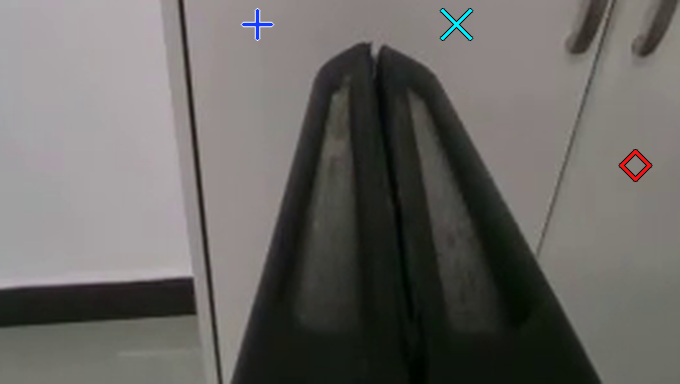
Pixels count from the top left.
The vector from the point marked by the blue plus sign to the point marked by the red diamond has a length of 11 in.
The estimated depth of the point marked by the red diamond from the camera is 22 in.
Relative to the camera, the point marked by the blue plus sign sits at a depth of 17 in.
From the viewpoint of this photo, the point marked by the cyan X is 18 in away.
